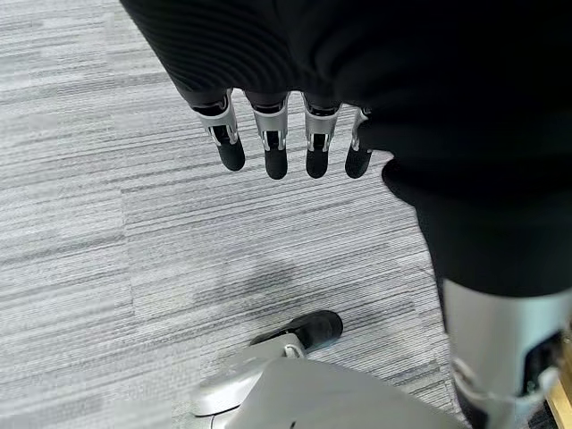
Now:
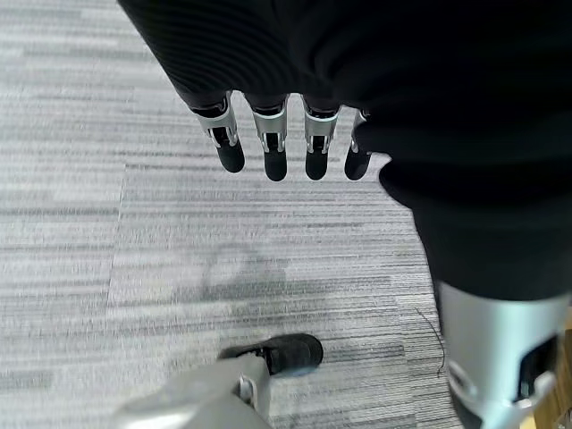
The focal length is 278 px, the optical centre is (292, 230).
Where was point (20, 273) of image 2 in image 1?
[46, 311]
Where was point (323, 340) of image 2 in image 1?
[339, 312]
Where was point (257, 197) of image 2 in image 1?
[251, 196]
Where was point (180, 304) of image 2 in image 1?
[203, 307]
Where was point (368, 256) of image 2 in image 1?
[365, 228]
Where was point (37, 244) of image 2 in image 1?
[56, 281]
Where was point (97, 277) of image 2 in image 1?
[120, 300]
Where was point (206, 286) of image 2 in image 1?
[223, 286]
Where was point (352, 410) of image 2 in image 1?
[380, 368]
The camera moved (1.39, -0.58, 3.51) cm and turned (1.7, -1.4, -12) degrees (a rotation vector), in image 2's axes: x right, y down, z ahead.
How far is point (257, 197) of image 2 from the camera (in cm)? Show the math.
In image 1: (251, 196)
Lens distortion: small
Without the rotation = (251, 196) rotated by (-1.7, 1.4, 12) degrees = (265, 197)
Disparity in x = 265 - 257 = 8 px, too small to triangulate
Depth by eye ≈ 58.4 cm
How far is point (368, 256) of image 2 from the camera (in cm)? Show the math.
In image 1: (365, 228)
Lens distortion: small
Without the rotation = (365, 228) rotated by (-1.7, 1.4, 12) degrees = (370, 252)
Disparity in y = 252 - 256 = -4 px, too small to triangulate
Depth by eye ≈ 57.9 cm
